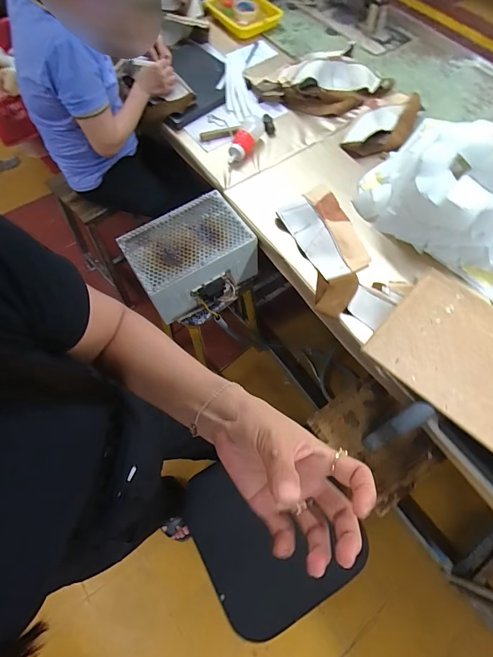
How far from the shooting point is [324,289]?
0.787 meters

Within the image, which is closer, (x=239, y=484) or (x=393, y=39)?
(x=239, y=484)

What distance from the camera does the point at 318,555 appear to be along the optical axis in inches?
9.52

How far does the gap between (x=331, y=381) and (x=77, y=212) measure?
3.765 ft

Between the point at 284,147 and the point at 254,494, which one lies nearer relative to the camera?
the point at 254,494

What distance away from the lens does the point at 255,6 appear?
125.0cm

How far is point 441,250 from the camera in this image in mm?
802

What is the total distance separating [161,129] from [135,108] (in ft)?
0.374

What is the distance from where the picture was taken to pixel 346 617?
1.094 meters

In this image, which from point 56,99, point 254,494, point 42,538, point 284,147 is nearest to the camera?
point 254,494

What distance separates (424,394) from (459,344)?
0.136 metres

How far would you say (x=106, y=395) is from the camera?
0.414m

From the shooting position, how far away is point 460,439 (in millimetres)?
633

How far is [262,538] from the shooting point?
83.0 centimetres

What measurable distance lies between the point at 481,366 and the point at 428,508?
2.867 ft

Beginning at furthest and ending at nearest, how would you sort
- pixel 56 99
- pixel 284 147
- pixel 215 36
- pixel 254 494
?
pixel 215 36 → pixel 284 147 → pixel 56 99 → pixel 254 494

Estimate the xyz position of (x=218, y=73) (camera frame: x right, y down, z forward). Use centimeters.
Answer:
(-9.0, -81.9, 111.9)

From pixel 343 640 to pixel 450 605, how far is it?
346 millimetres

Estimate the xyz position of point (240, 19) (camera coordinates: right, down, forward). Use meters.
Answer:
(-0.023, -1.109, 1.251)

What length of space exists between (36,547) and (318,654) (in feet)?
3.784

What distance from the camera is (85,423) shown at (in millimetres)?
402

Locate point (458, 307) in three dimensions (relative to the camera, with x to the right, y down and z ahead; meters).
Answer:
(0.440, -0.044, 0.723)

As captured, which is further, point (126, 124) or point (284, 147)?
point (126, 124)
